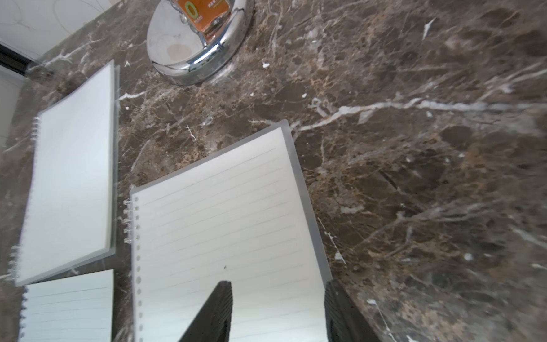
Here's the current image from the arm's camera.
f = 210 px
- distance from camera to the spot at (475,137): 5.1in.
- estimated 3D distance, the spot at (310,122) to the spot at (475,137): 4.3in.
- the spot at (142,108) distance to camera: 10.8in.
